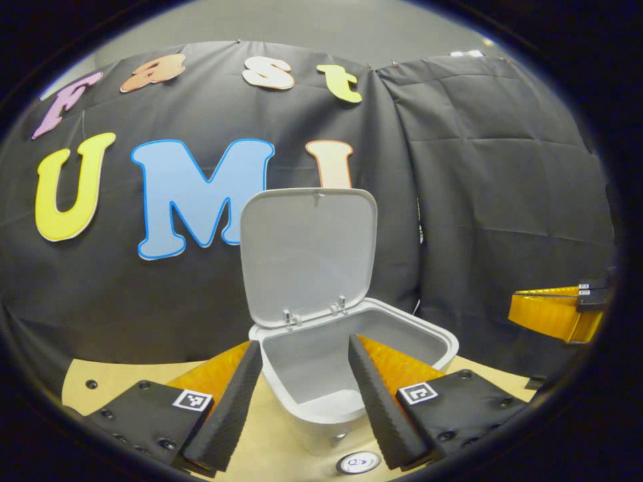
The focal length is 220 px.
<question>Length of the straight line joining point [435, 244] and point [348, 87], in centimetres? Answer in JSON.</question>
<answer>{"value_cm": 93.3}</answer>
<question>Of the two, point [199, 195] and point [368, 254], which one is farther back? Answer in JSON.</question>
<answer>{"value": "point [199, 195]"}</answer>
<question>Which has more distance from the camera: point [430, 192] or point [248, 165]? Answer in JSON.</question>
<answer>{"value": "point [430, 192]"}</answer>
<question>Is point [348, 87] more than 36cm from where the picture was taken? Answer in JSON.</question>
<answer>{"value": true}</answer>
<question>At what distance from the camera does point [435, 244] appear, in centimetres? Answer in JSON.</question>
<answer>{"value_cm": 87.1}</answer>
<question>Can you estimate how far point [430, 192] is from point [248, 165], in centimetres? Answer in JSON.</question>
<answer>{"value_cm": 75.0}</answer>
